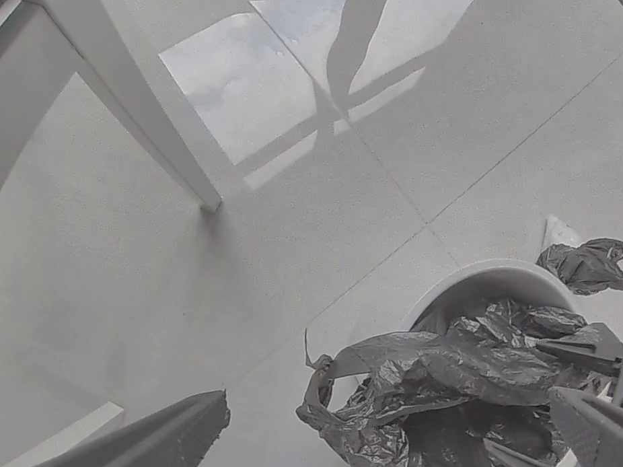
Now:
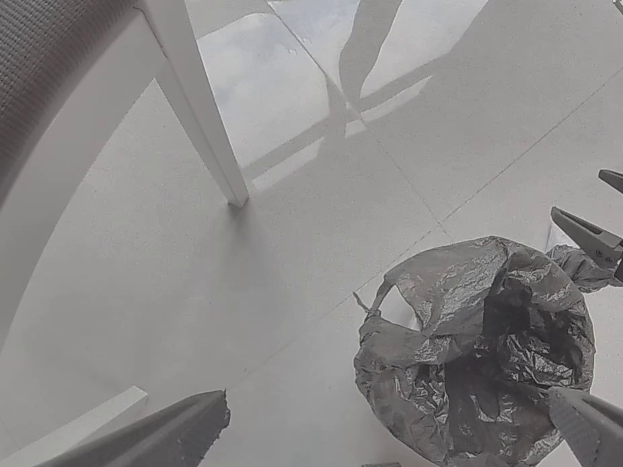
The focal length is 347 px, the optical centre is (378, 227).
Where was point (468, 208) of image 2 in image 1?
[458, 207]
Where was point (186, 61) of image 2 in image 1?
[116, 59]
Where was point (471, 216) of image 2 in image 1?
[461, 216]
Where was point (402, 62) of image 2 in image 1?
[387, 53]
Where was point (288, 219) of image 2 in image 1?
[265, 223]
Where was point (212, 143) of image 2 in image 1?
[166, 147]
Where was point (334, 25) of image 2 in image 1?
[314, 17]
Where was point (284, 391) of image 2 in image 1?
[265, 404]
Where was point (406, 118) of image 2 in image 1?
[390, 113]
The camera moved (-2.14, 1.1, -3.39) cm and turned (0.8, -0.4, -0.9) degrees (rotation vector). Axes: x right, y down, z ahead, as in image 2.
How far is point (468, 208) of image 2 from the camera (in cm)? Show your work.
Same point in image 1: (458, 207)
Lens distortion: small
Corrected for the turn = (458, 207) rotated by (-0.8, 0.4, 0.9) degrees = (461, 213)
Shift in x = 461 - 468 = -7 px, too small to triangulate
Depth by eye ≈ 60.0 cm
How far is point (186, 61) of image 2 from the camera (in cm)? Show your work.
Same point in image 1: (116, 59)
Lens distortion: too large to triangulate
Depth by eye ≈ 18.5 cm
